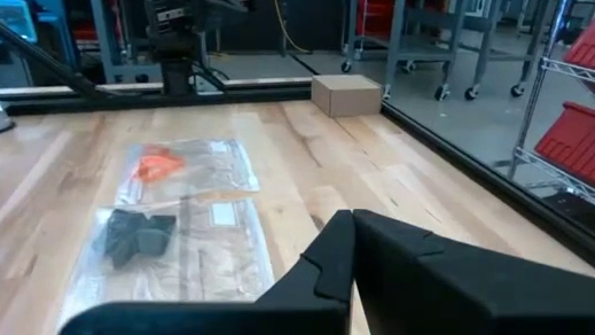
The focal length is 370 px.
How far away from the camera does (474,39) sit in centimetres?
396.3

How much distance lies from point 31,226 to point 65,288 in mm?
108

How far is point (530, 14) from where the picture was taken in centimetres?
436.1

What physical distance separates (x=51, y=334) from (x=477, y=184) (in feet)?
1.48

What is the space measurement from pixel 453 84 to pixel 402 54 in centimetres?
73.6

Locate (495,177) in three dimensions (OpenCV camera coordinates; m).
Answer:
(0.242, 0.012, 0.441)

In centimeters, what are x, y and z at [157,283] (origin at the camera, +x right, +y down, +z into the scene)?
(-11.1, 9.2, 30.1)

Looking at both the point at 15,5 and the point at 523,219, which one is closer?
the point at 523,219

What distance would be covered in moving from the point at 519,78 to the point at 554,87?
1.222 ft

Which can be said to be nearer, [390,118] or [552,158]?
[390,118]

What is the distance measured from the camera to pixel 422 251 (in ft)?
0.22

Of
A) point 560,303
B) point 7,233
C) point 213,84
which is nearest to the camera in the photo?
point 560,303

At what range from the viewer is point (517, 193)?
1.346ft

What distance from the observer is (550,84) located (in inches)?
143.76

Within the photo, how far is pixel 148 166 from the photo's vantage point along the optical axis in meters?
0.48

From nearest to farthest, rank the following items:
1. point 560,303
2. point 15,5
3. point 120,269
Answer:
1. point 560,303
2. point 120,269
3. point 15,5

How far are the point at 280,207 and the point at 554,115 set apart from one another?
332.1 centimetres

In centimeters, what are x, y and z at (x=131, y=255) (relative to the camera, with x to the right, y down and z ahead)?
(-14.4, 7.6, 33.0)

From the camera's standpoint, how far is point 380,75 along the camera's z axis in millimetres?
3954

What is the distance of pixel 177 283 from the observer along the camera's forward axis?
0.989ft

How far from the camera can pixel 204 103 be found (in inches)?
28.08

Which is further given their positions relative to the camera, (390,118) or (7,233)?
(390,118)

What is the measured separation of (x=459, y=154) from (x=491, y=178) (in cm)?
6.5
